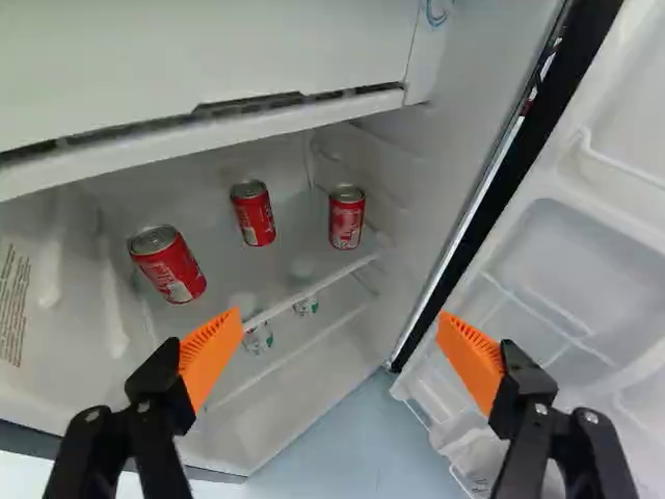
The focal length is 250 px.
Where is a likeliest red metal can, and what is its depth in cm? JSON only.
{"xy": [345, 215], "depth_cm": 38.4}
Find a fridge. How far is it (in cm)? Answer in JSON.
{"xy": [500, 148], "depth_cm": 26.8}
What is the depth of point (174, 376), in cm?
10.9
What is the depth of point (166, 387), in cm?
10.5
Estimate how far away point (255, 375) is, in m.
0.456
